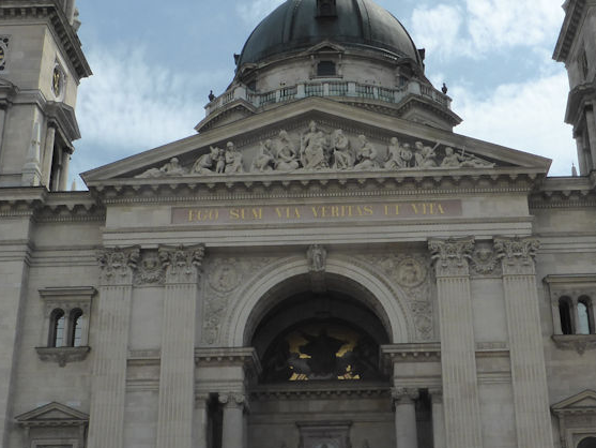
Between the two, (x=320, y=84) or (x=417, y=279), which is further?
(x=320, y=84)

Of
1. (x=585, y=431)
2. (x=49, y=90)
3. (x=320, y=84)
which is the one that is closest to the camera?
(x=585, y=431)

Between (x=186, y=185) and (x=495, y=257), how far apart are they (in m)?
11.9

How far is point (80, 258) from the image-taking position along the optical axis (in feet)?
119

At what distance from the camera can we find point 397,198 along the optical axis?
35.5 meters

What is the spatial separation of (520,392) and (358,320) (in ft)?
29.7

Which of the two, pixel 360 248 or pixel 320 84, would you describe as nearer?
pixel 360 248

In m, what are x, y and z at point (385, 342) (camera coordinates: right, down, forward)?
(3.66, 4.92, 38.97)

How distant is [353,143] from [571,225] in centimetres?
901

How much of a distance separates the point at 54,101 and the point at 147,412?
1510 centimetres

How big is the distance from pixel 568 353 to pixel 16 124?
77.2 feet

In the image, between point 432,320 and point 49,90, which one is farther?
point 49,90

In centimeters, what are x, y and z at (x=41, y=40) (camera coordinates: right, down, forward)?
(-1083, -775, 4018)

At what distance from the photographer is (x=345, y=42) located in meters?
55.7

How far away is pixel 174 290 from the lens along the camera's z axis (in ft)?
113

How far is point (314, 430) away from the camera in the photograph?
3783 centimetres

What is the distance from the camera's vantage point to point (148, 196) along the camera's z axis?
35.9 meters

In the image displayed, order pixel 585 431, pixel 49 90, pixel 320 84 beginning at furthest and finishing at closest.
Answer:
1. pixel 320 84
2. pixel 49 90
3. pixel 585 431

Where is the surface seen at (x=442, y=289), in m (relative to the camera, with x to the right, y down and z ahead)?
(5.26, 2.40, 34.00)

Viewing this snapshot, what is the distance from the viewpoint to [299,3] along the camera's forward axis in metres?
59.4

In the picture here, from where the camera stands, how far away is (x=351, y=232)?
35.1m

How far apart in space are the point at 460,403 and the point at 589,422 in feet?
15.3

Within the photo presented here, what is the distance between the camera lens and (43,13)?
4050 cm
